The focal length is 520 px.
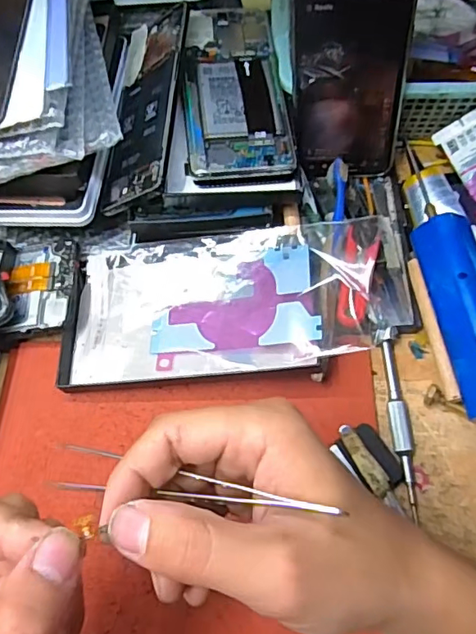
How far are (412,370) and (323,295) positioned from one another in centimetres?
8.0

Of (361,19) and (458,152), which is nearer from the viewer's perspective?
(361,19)

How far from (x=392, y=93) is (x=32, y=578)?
34.0 cm

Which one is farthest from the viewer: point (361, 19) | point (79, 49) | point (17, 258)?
point (17, 258)

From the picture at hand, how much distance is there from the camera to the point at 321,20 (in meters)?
0.31

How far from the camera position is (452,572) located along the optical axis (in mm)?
205

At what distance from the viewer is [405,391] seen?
1.122ft

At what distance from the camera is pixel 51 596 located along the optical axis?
16.8 centimetres

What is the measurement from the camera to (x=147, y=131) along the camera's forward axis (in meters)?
0.36

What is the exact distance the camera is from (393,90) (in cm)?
34.3

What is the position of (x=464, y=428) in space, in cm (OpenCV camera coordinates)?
(14.4, 7.1, 32.7)

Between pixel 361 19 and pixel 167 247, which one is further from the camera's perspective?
pixel 167 247

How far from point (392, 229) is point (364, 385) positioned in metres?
0.12

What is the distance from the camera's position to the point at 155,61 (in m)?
0.38

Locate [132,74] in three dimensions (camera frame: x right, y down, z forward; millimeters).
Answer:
(-82, -187, 394)

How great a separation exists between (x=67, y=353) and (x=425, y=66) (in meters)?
0.35

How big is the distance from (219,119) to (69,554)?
287mm

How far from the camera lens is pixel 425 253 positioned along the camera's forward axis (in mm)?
331

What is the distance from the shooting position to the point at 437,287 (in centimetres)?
32.3

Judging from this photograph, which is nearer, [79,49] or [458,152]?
[79,49]

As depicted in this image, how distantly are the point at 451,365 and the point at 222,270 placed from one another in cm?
15.8

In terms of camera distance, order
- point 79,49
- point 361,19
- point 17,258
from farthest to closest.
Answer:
point 17,258
point 79,49
point 361,19

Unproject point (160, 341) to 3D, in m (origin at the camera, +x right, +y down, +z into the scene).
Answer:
(-0.052, 0.017, 0.348)
